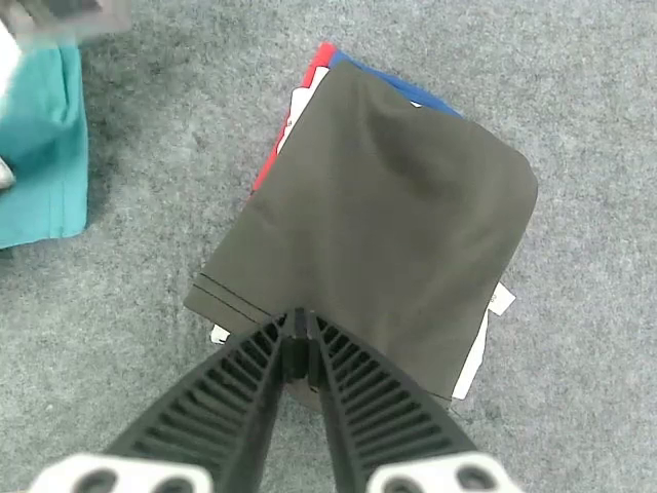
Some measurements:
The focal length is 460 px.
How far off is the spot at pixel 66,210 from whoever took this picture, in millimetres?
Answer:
267 mm.
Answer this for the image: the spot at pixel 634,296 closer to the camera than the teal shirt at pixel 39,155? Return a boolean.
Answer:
False
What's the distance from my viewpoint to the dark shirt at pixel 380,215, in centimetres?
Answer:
25.3 cm.
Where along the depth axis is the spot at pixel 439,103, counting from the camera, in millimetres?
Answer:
292 mm.
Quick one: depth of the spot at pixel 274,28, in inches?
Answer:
12.1 in.
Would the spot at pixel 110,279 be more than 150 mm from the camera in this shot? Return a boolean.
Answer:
True
